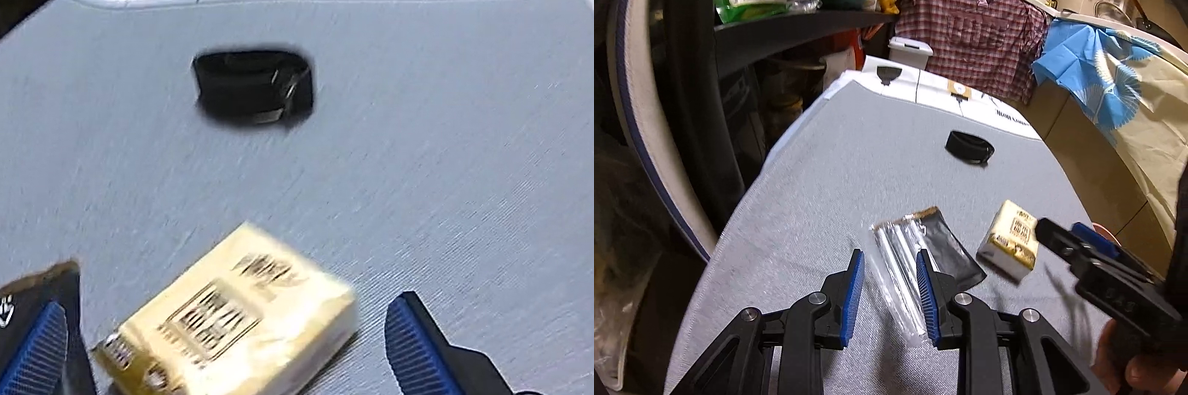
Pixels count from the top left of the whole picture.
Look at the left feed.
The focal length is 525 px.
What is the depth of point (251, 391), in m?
0.141
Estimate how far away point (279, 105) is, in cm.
26.2
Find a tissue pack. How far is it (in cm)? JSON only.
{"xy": [227, 353], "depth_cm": 14.9}
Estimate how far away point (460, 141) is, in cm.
22.7
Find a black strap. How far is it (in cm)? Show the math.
Pixel: (252, 86)
Edges: (198, 90), (313, 83)
Span in the image = sqrt((313 - 198)^2 + (90 - 83)^2) = 115 px
Real span ≈ 6.0 cm
Depth = focal length * real span / span in the image = 525 * 6.0 / 115 = 27.4 cm
